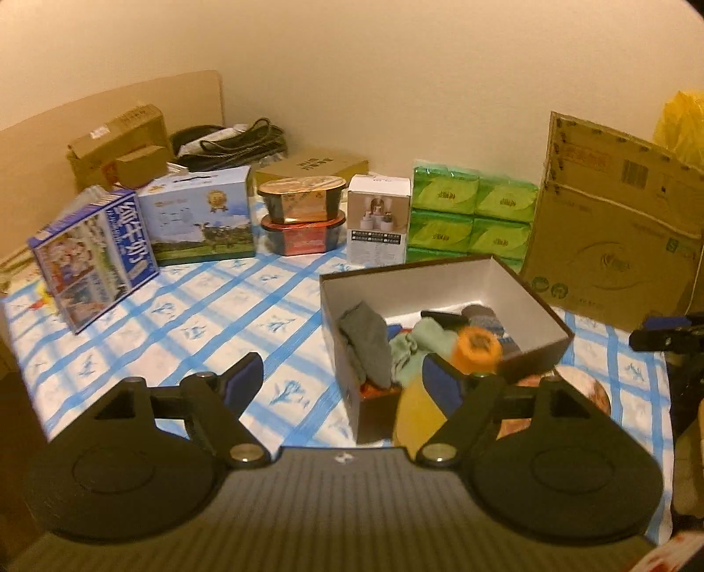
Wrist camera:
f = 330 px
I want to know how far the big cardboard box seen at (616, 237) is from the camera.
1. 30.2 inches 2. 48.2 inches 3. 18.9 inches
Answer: 3
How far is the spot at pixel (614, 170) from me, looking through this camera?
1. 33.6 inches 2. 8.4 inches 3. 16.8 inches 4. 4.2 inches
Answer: 3
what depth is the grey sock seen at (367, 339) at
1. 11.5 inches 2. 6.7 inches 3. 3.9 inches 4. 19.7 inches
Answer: 4
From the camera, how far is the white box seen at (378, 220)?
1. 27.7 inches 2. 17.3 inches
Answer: 1
